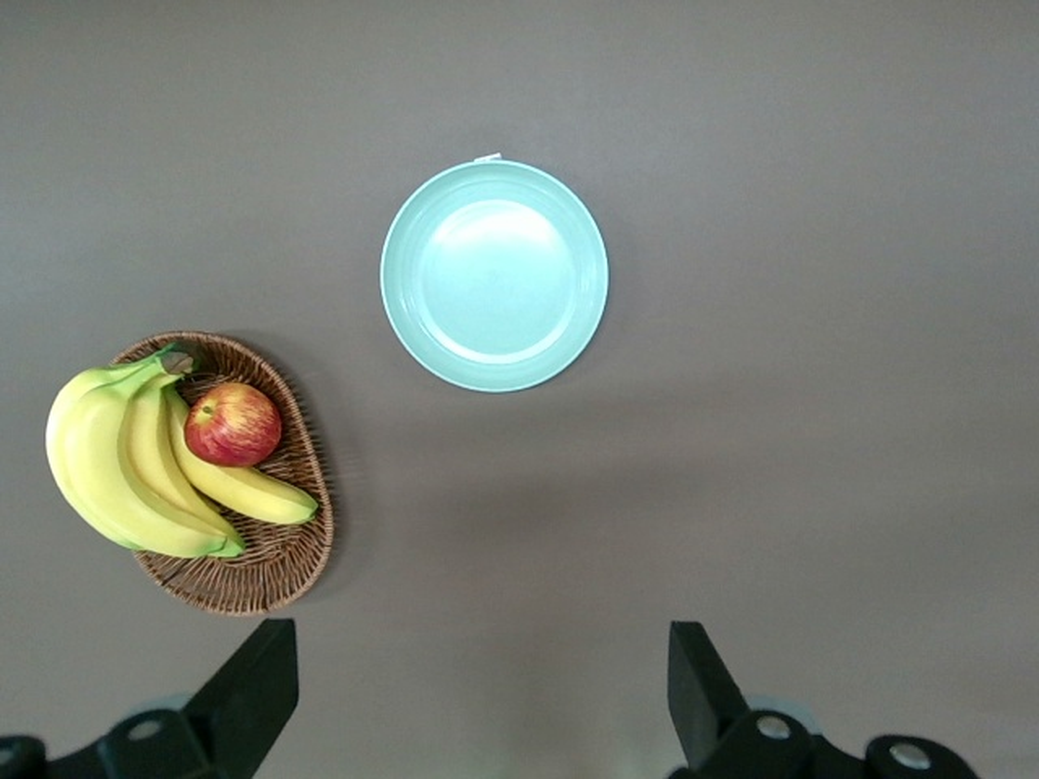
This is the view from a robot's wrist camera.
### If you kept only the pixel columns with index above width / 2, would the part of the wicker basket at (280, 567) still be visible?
No.

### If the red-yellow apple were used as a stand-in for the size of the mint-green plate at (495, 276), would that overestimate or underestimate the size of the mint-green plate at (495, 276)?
Underestimate.

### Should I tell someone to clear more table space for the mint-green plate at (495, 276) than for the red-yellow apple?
Yes.

